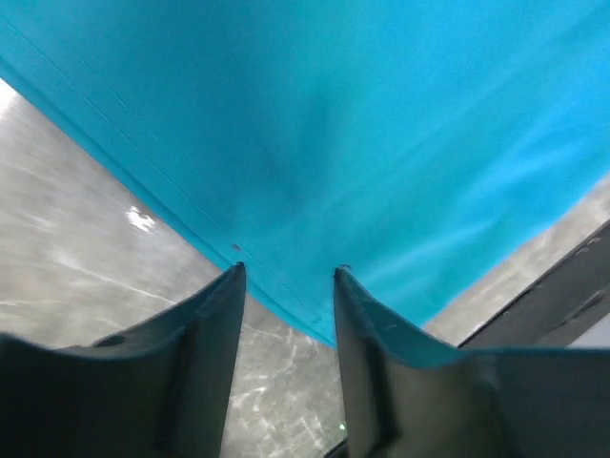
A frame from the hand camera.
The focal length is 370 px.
is the spot at (26,156) closer than 20 cm to the camera
Yes or no?
yes
I want to know how far the spot at (102,95) is from the spot at (580,296).
roughly 37.1 cm
What is the depth value of the spot at (376,305)?
roughly 10.3 cm
The spot at (21,268) — depth?
roughly 14.7 cm
The spot at (261,52) is how far from the camera?
roughly 13.5 cm
Distance between the spot at (500,220) and the spot at (376,305) please
roughly 16.8 cm
From where the camera sits, does the spot at (102,95) lie nearer than the spot at (500,220)? Yes or no?
yes
How far is the spot at (261,52) located from the spot at (21,268)?
roughly 12.7 cm
